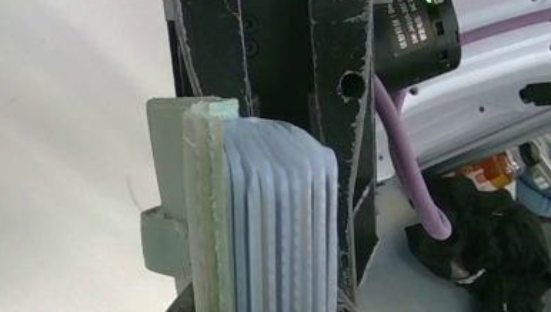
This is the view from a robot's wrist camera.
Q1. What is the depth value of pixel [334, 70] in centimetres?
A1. ~19.9 cm.

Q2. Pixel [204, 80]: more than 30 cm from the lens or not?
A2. No.

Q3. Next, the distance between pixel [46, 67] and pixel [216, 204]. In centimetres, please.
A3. ~54.1 cm.

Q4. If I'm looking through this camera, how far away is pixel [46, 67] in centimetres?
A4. ~58.6 cm.

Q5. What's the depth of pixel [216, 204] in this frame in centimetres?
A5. ~9.4 cm.

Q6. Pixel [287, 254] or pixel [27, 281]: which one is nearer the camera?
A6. Pixel [287, 254].

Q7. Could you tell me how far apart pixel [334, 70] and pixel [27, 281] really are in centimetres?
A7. ~38.6 cm.

